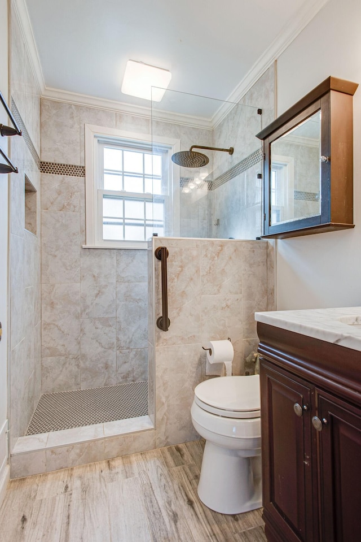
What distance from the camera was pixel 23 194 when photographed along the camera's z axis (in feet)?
6.04

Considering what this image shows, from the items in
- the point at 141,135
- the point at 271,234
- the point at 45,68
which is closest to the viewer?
the point at 271,234

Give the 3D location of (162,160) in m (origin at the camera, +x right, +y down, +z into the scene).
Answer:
(-0.14, -0.85, 2.13)

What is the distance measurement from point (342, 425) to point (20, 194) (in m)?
1.98

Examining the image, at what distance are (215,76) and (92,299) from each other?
2.21 m

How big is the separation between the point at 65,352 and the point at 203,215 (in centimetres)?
173

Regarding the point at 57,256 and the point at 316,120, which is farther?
the point at 57,256

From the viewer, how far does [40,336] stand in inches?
95.9

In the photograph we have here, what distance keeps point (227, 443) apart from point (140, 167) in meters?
2.52

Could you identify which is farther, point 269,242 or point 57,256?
point 57,256

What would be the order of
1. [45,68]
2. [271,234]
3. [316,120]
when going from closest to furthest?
[316,120]
[271,234]
[45,68]

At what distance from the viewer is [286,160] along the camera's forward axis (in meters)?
1.70

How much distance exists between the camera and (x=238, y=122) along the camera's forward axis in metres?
2.35

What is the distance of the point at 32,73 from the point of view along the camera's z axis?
2.12m

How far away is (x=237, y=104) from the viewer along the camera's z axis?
237cm

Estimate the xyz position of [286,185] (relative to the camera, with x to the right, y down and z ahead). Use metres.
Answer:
(0.66, -0.53, 1.71)

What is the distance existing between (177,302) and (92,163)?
1.66 meters

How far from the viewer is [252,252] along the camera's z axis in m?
2.03

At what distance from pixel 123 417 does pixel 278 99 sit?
98.7 inches

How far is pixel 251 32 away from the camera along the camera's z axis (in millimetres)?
1847

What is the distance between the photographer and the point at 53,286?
8.14 feet

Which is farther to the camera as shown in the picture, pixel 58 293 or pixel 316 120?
pixel 58 293

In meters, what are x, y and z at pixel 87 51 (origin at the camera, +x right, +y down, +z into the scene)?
(-0.68, -1.60, 2.02)
